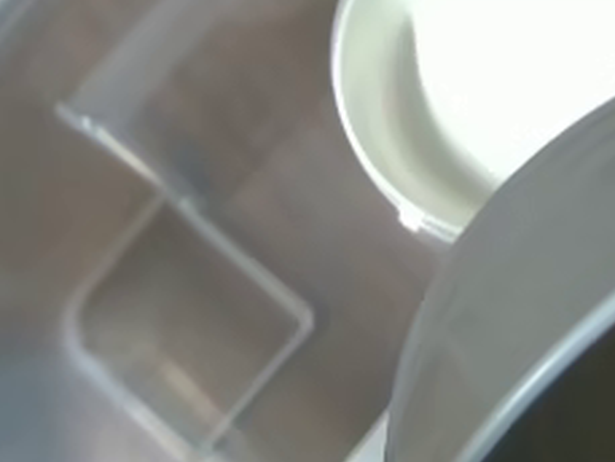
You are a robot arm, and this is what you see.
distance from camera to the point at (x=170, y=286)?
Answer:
The camera is 328 mm from the point at (x=170, y=286).
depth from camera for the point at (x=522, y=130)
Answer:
284 mm.
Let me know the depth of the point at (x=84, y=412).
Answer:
Depth: 329 mm.
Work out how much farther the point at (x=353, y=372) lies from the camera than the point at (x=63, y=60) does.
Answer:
The point at (x=353, y=372) is farther by 88 mm.
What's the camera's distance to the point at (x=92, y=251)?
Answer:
Maybe 313 mm.
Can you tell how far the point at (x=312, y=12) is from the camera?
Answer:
It's roughly 329 mm from the lens.
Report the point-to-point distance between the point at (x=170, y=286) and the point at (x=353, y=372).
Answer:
Roughly 75 mm in a straight line.
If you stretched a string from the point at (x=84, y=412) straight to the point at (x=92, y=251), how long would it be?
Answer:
~62 mm
